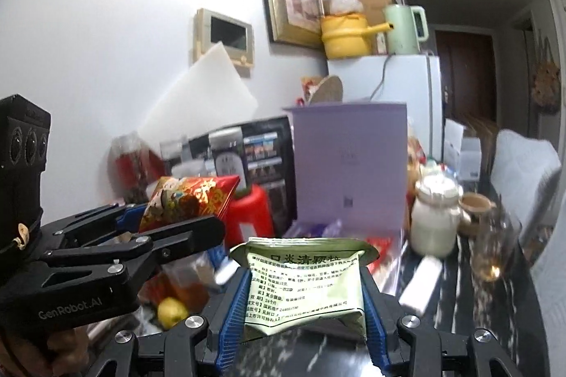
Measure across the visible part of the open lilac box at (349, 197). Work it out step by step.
Real size ≈ 21.7 cm
Edges: (297, 197), (405, 198)
Size in the image = √((405 − 297)² + (198 − 197)²) = 108 px
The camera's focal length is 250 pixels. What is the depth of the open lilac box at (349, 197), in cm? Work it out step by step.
Depth = focal length × real size / size in the image = 250 × 21.7 / 108 = 50.2 cm
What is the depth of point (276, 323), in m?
0.088
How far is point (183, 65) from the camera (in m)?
0.490
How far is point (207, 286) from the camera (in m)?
0.352
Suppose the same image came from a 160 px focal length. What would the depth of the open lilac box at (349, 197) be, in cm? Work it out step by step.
Depth = focal length × real size / size in the image = 160 × 21.7 / 108 = 32.1 cm
